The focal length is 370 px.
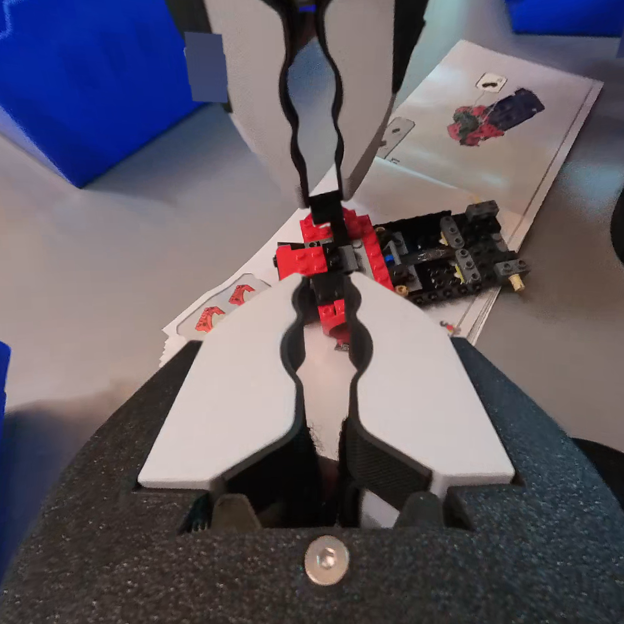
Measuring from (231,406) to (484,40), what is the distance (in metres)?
0.415

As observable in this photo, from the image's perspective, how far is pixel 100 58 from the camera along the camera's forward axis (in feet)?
0.715

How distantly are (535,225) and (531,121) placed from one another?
0.106 meters

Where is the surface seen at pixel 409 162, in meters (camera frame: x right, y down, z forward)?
(0.070, -0.105, 0.255)

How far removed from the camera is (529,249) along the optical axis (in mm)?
214

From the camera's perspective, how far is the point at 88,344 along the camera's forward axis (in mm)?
200

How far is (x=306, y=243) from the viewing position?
0.644 feet

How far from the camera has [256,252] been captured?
225 millimetres

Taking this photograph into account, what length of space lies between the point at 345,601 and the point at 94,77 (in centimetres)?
28.1

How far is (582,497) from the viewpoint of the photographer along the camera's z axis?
59 mm

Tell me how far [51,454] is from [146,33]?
0.798 feet

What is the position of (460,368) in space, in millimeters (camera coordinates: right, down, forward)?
(35, 13, 85)

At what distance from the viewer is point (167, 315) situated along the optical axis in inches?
8.12

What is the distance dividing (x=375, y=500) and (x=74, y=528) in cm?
12.2

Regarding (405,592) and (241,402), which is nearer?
(405,592)

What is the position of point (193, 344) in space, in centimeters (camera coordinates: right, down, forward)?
(-3.0, 0.8, 9.6)

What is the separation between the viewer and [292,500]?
0.156 metres

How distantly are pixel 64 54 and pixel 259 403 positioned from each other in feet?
0.775

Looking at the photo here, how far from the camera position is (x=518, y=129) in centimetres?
26.6
